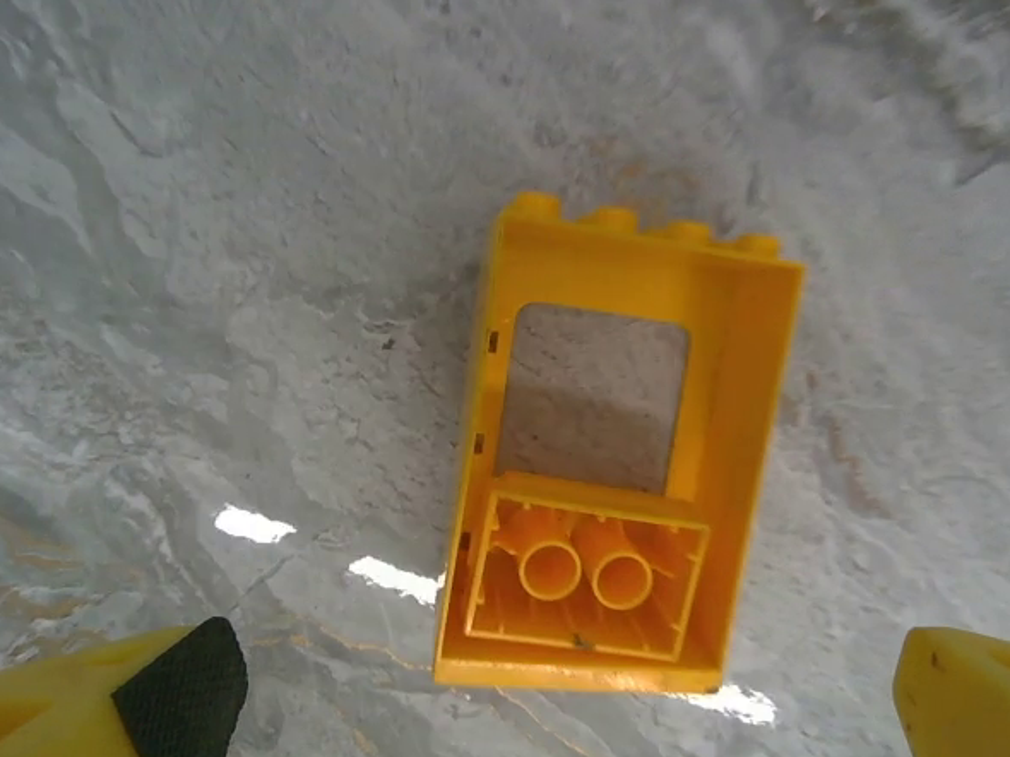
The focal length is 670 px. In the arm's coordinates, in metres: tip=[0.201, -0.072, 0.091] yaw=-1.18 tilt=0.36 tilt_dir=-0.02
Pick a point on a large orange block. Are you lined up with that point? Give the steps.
Large orange block: at (586, 591)
Spot straight below the gripper: (526, 552)
Error right in the image ≈ 0.013 m
Error up in the image ≈ -0.012 m
Image right, in the arm's axes = (cos(yaw), sin(yaw)) = (cos(-1.18), sin(-1.18)) = (0.381, -0.925)
Image up, in the arm's axes = (-sin(yaw), cos(yaw)) = (0.925, 0.381)
Move = error right × image right + error up × image up = 0.013 × (0.381, -0.925) + (-0.012) × (0.925, 0.381) = (-0.006, -0.017) m
Target = tip + move = (0.201, -0.072) + (-0.006, -0.017) = (0.195, -0.089) m
Distance to move = √((-0.006)² + (-0.017)²) = 0.018 m
Lined up (within 0.02 m)? 0.018 < 0.02, so yes
